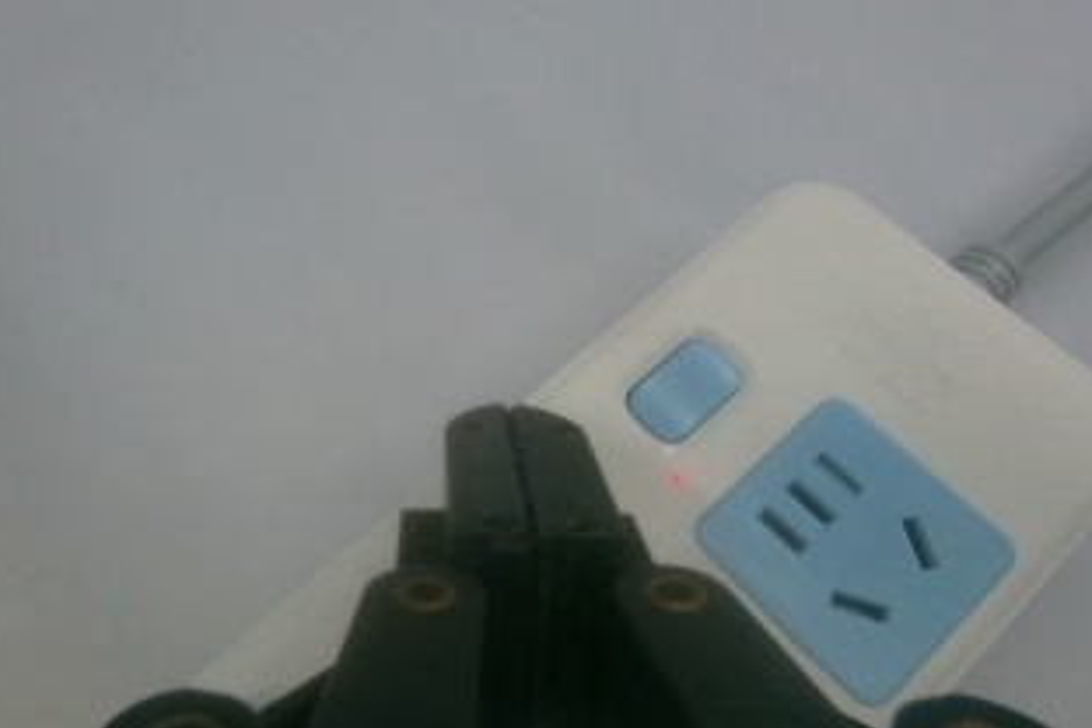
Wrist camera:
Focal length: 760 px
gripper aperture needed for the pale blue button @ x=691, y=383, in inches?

About 0.4 in, judging by the image.

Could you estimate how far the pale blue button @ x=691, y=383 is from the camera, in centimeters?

Maybe 12.0 cm.

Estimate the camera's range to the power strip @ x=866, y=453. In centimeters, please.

11.5 cm from the camera.

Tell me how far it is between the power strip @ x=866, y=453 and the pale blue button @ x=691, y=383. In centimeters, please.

Roughly 2.8 cm in a straight line.

